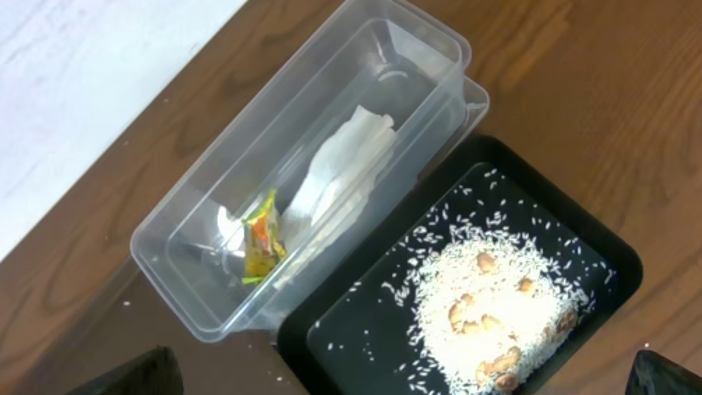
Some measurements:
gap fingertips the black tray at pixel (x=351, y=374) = 338 mm.
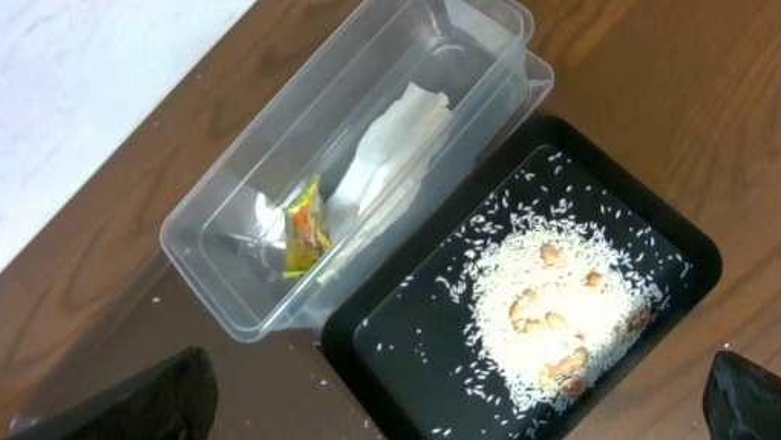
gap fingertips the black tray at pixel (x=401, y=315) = 340 mm.
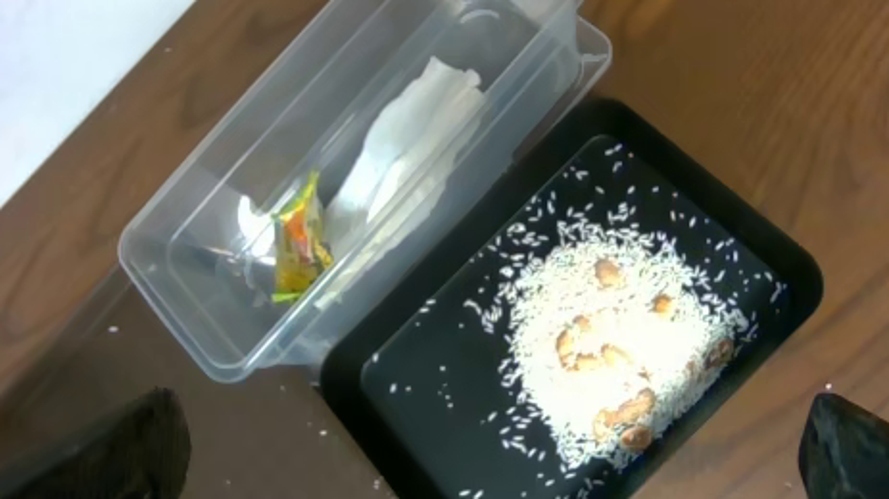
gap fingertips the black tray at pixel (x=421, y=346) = 341 mm.
